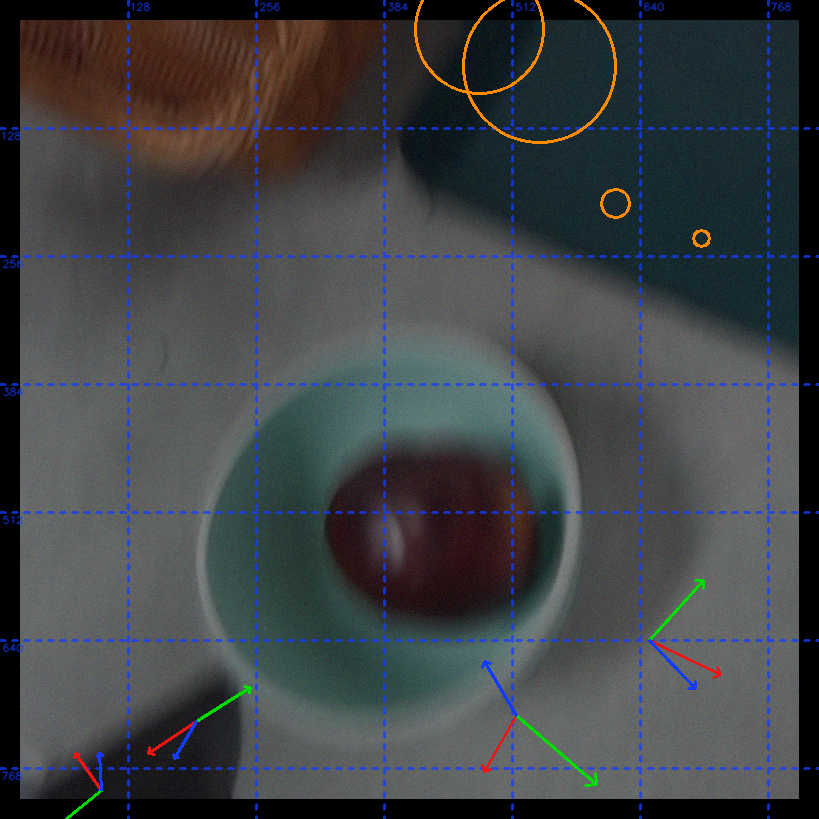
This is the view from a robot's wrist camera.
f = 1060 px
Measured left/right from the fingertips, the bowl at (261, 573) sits 9 cm to the left.
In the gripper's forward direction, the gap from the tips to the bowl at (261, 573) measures 20 cm.
